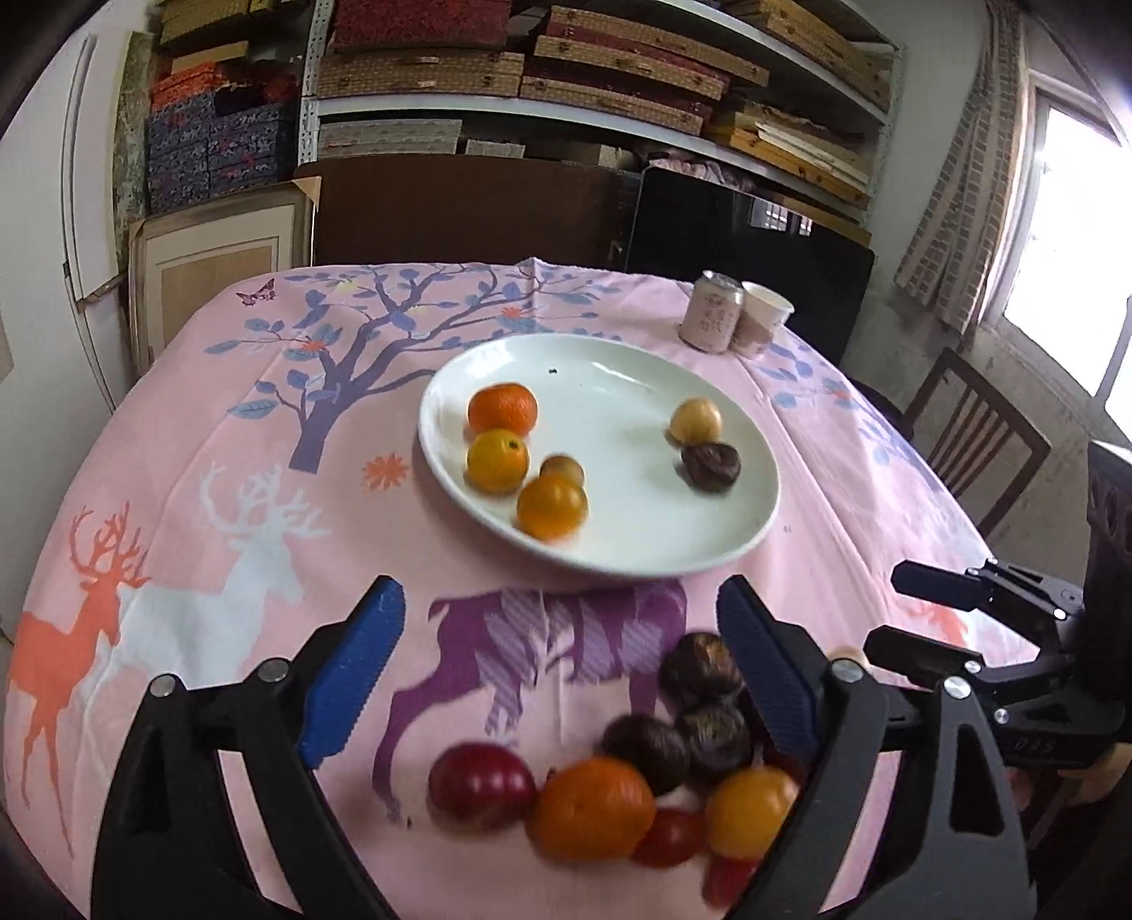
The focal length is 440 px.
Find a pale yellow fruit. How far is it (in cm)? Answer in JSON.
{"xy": [697, 423], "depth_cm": 31.3}
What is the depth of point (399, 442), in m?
0.289
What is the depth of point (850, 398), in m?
0.458
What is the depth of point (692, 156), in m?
1.049
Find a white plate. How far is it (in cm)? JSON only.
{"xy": [607, 397], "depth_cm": 36.8}
